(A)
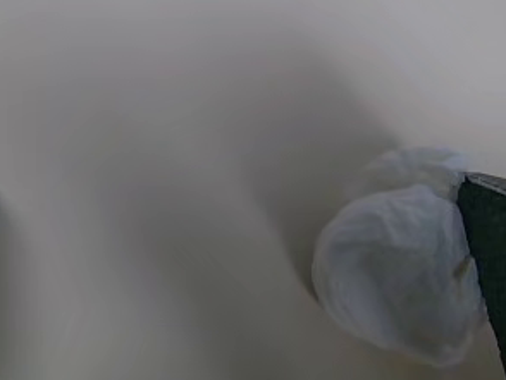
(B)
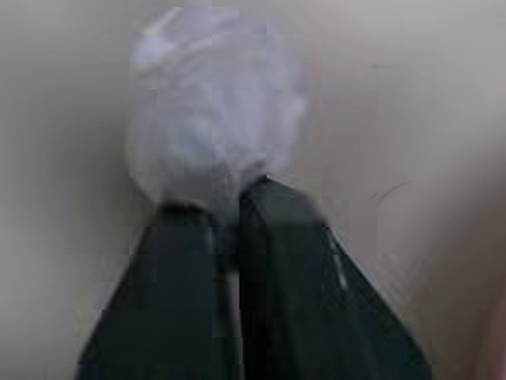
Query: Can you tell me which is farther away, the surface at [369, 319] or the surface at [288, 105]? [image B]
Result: The surface at [288, 105].
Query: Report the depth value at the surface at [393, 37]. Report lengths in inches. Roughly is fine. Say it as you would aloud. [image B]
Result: Five inches.
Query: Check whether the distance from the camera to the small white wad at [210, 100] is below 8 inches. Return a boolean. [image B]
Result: True
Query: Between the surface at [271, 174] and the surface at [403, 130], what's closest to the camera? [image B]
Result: The surface at [271, 174].
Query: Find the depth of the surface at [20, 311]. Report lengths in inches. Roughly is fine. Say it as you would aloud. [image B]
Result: Four inches.
